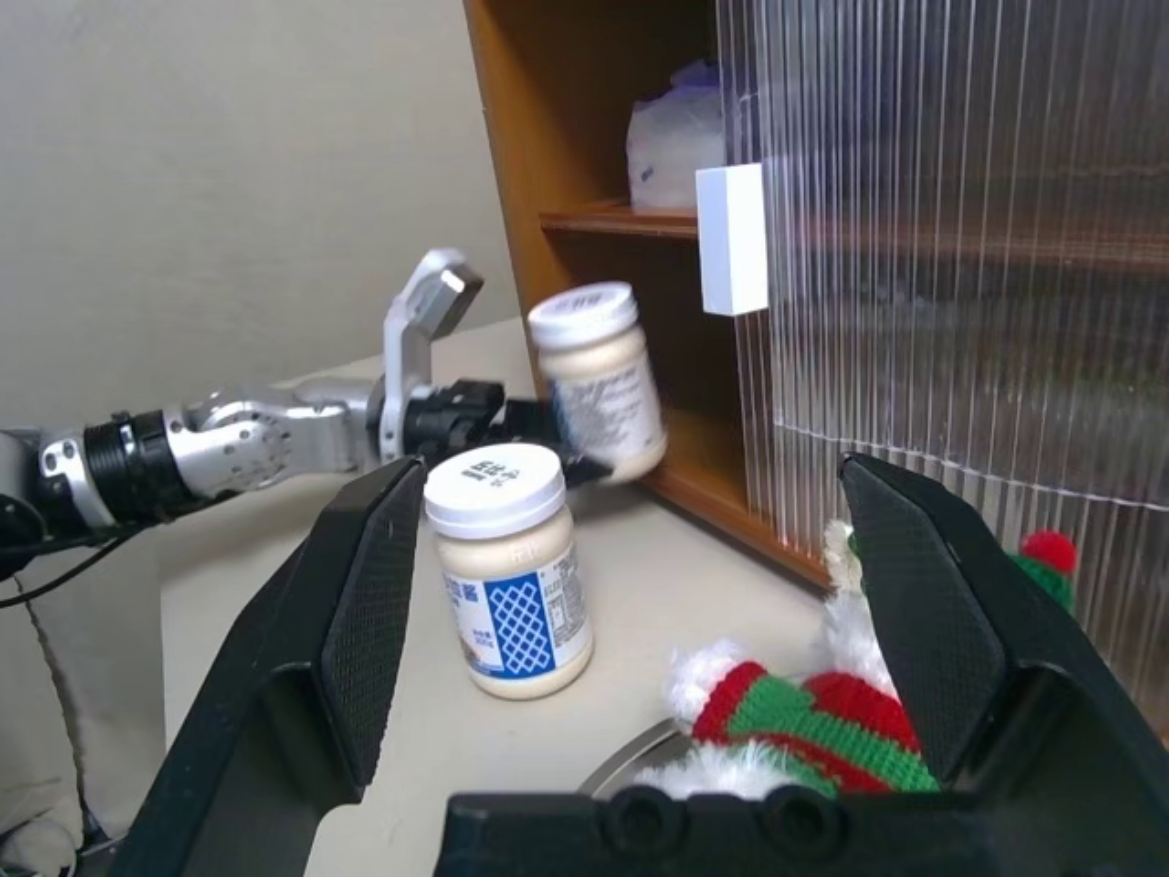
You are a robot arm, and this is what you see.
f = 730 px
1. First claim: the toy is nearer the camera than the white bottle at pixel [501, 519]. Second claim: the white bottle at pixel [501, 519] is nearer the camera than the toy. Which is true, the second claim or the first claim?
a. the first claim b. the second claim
a
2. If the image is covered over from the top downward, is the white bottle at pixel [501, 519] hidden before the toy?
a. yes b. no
a
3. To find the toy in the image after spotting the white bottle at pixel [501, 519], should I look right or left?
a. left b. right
b
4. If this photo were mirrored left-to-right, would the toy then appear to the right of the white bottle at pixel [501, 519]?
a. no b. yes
a
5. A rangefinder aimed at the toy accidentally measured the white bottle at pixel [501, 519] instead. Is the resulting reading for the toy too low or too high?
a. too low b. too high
b
